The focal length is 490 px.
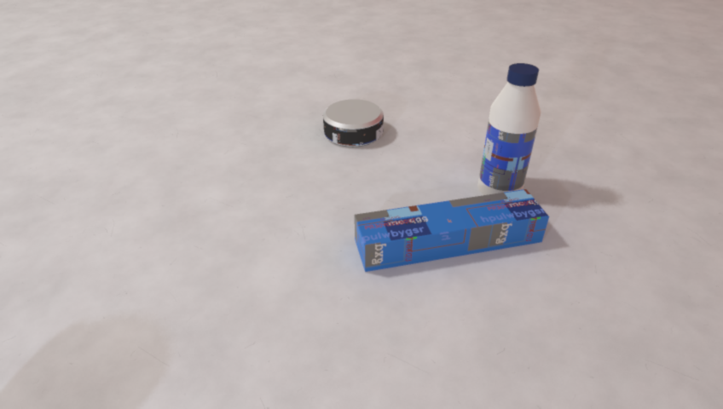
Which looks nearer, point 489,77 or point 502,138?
point 502,138

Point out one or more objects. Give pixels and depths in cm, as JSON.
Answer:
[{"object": "bottle", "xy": [511, 132], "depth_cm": 51.4}, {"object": "box", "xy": [448, 229], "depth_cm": 47.4}, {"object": "can", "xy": [353, 123], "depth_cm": 65.1}]

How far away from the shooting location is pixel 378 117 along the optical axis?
2.178 ft

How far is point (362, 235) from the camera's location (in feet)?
1.537

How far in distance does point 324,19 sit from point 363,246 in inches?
31.91

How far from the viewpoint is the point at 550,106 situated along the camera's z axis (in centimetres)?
76.0

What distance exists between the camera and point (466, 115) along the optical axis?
2.423ft

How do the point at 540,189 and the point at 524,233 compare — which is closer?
the point at 524,233

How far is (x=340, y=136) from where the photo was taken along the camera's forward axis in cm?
65.8

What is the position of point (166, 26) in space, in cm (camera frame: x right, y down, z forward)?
(-43.8, -40.0, 109.0)

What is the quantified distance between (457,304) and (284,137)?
36.7 cm

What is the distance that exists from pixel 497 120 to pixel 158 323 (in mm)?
390

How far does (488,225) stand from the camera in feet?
1.570

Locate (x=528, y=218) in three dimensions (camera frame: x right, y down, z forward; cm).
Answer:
(16.7, 1.4, 48.6)

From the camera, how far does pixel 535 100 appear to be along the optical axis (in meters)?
0.506

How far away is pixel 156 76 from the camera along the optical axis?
871 mm

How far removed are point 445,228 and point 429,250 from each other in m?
0.028

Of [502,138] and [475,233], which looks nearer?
[475,233]
